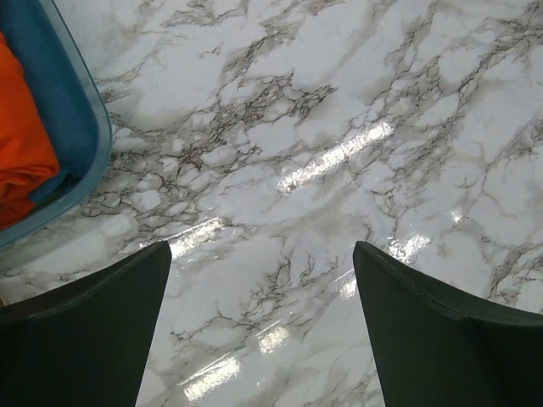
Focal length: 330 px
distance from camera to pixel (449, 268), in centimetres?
About 39.8 cm
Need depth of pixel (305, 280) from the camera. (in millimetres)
About 375 mm
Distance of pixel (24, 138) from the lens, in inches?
About 10.2 in
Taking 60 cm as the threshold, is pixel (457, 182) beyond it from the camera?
No
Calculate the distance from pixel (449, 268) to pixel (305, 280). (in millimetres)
About 177 mm
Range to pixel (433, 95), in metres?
About 0.423 m
